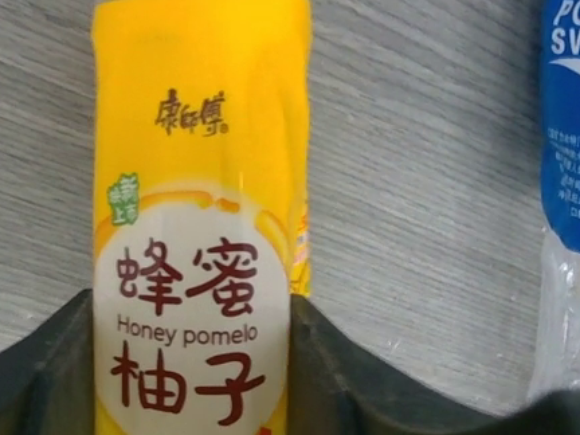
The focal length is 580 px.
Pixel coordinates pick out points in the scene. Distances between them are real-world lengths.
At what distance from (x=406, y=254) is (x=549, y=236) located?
0.133 feet

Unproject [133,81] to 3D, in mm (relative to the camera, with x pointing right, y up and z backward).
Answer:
(-29, 25, -105)

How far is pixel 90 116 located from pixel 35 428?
0.089m

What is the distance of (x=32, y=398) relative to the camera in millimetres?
80

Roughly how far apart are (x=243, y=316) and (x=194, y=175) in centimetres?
2.8

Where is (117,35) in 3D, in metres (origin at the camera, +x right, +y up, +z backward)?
(-0.032, 0.034, -0.105)

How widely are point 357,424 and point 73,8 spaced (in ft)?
0.383

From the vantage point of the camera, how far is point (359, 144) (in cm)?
17.5

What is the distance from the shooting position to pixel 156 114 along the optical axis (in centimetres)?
10.4

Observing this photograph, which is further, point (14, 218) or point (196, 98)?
point (14, 218)

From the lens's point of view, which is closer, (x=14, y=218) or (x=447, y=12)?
(x=14, y=218)

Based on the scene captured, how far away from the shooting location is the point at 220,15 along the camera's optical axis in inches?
4.09

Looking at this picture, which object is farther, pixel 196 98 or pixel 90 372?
pixel 90 372

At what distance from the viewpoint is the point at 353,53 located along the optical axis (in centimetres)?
16.5

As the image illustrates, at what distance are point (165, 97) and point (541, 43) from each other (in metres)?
0.112

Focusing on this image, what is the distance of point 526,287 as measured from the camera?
0.216 meters

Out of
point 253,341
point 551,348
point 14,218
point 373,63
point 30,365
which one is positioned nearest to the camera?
point 30,365

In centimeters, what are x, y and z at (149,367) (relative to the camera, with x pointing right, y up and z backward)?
(-2.7, -2.8, -10.7)

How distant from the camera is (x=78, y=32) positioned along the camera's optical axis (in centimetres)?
13.9

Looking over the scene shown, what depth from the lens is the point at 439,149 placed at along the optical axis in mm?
185

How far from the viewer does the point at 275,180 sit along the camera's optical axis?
0.111m

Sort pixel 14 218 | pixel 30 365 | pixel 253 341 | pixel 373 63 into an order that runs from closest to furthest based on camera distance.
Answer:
1. pixel 30 365
2. pixel 253 341
3. pixel 14 218
4. pixel 373 63

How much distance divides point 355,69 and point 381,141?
0.92 inches
